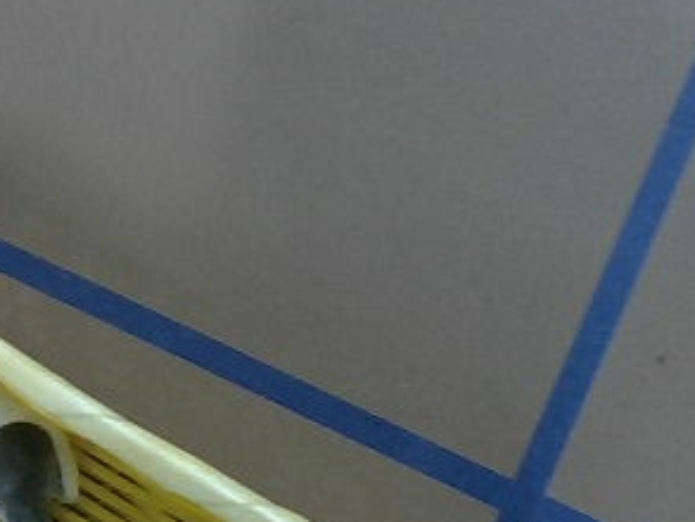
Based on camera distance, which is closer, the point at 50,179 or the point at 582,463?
the point at 582,463

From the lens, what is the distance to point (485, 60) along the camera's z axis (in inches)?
13.57

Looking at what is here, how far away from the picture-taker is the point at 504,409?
1.109ft

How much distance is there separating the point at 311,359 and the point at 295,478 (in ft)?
0.12

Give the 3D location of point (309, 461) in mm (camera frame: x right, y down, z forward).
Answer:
(-12, 62, 345)

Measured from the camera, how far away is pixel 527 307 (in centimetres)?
33.9

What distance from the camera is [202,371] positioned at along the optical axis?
0.35 metres

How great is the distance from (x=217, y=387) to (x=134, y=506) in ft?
0.14

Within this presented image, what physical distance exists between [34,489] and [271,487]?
73mm

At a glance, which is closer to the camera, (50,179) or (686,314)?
(686,314)

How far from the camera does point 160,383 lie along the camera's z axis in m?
0.35

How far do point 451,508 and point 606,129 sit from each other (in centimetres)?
12.7

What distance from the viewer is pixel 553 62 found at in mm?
342

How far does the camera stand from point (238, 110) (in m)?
0.35

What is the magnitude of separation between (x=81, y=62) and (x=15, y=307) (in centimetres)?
8.3

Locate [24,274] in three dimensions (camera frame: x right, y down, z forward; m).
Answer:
(-0.105, 0.004, 0.359)

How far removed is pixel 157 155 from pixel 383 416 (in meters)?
0.11

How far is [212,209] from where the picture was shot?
353 mm

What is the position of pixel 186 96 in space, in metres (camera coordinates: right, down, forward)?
(-0.053, -0.054, 0.356)

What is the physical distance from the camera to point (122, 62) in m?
0.36
